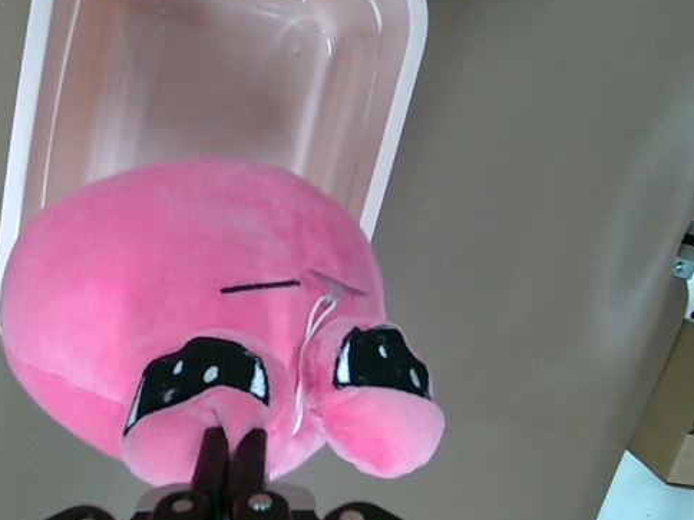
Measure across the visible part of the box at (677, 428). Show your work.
Actual size ≈ 15.7 cm
Edge pixels: (677, 335), (677, 484)
Size in pixels = 484 − 335 = 149 px
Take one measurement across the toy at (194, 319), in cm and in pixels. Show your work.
Actual size ≈ 16.2 cm
Edge pixels: (0, 326), (384, 314)
Size in pixels = √((384 − 0)² + (326 − 314)²) = 384 px
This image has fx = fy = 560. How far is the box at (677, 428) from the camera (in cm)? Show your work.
Distance from the camera = focal length × actual size ÷ size in pixels = 560 × 15.7 ÷ 149 = 59.0 cm
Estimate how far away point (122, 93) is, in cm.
46.5
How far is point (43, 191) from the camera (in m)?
0.375
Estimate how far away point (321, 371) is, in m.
0.181
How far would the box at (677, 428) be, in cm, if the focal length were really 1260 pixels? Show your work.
Distance from the camera = focal length × actual size ÷ size in pixels = 1260 × 15.7 ÷ 149 = 132.8 cm
